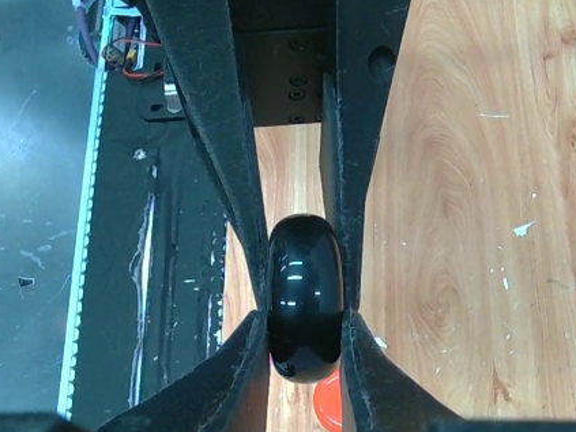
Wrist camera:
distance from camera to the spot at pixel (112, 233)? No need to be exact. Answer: About 0.45 meters.
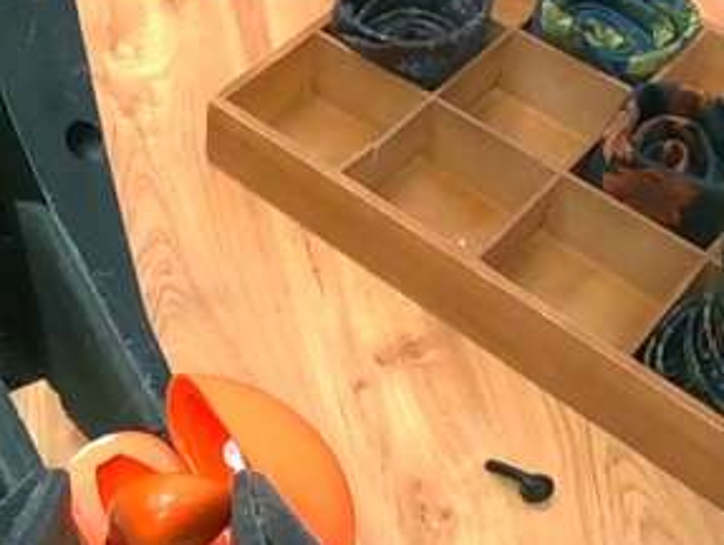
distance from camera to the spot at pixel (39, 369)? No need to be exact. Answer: About 0.23 meters.
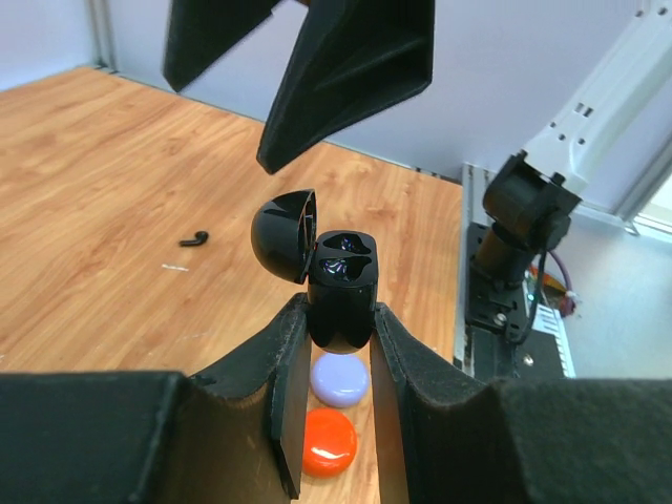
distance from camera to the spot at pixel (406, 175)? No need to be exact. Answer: About 0.68 meters.
